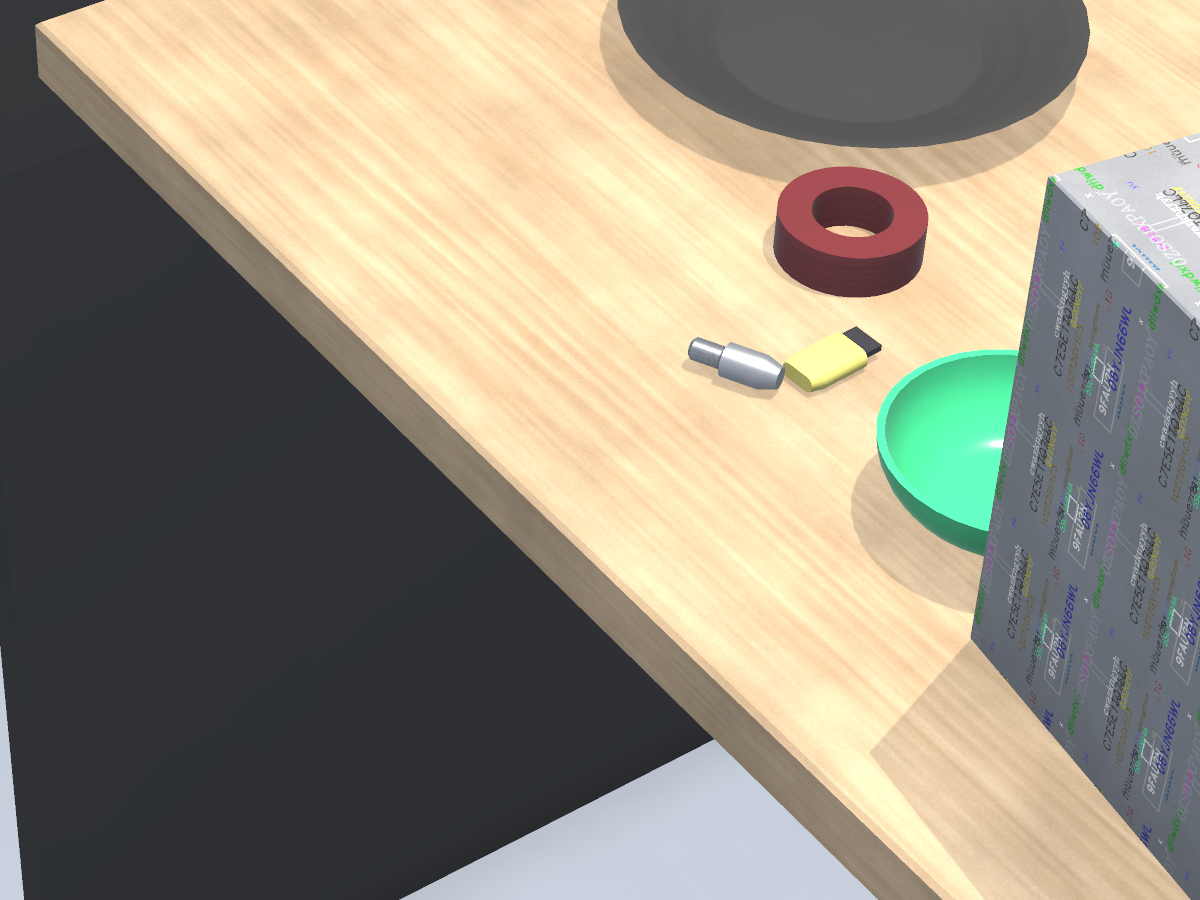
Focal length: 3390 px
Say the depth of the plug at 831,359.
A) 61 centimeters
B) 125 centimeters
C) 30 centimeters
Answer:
B
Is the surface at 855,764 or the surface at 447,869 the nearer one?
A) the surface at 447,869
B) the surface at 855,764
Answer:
B
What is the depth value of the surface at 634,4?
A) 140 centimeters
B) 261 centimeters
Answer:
A
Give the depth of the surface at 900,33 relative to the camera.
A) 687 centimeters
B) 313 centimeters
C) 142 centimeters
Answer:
C
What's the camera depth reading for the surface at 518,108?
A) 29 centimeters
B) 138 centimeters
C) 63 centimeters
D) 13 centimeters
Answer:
B
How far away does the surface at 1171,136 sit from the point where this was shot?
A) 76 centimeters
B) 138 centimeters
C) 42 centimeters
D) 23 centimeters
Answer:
B
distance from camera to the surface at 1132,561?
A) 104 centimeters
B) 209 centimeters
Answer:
A
